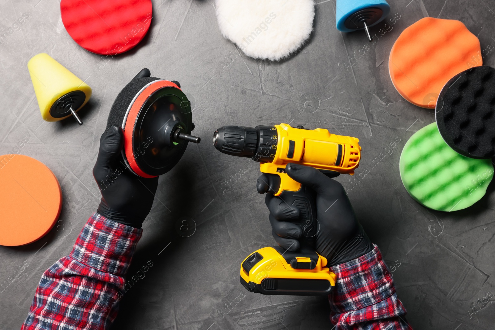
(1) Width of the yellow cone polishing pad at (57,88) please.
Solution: About 6 centimetres.
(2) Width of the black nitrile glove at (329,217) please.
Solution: About 10 centimetres.
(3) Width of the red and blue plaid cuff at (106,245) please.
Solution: About 8 centimetres.
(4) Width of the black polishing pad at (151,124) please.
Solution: About 13 centimetres.
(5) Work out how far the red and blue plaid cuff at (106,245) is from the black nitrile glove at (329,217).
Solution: About 28 centimetres.
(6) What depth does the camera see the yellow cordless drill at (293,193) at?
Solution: About 50 centimetres.
